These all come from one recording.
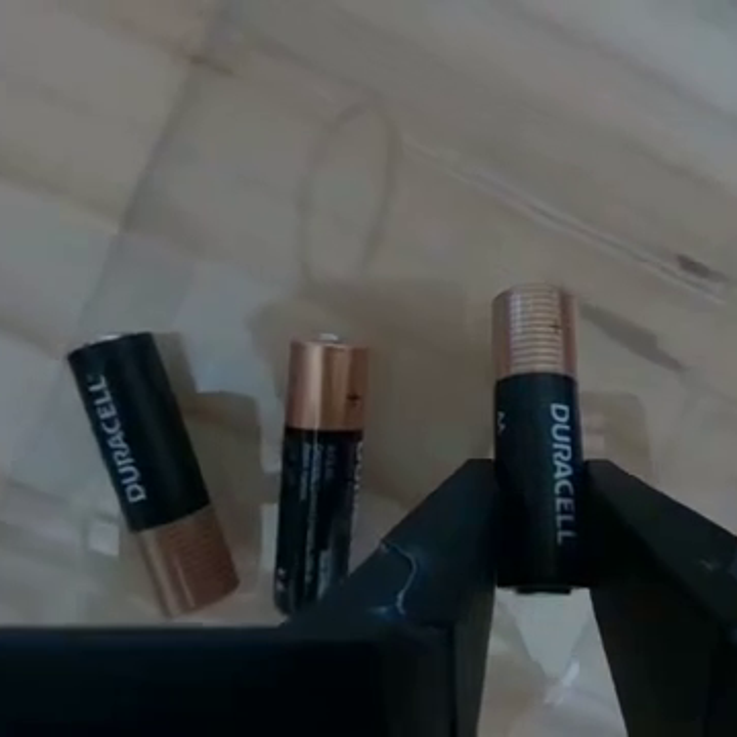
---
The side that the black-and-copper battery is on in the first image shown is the left.
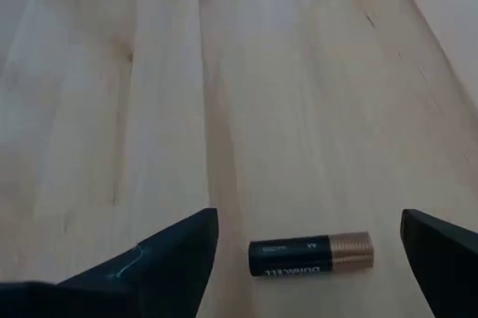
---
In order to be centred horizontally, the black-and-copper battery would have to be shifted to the left.
